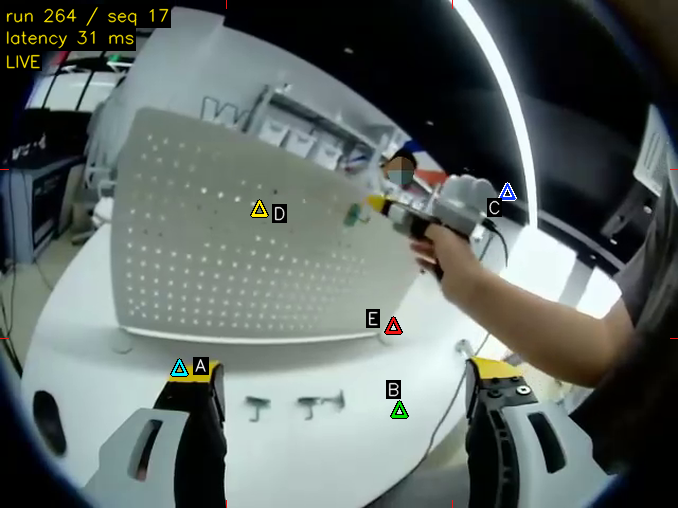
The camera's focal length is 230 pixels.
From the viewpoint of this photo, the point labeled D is 31.5cm away.
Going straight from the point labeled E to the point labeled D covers 65.6cm.
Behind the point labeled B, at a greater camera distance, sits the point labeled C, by 322.1cm.
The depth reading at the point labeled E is 79.5cm.
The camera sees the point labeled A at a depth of 27.6cm.
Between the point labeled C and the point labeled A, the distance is 527.9cm.
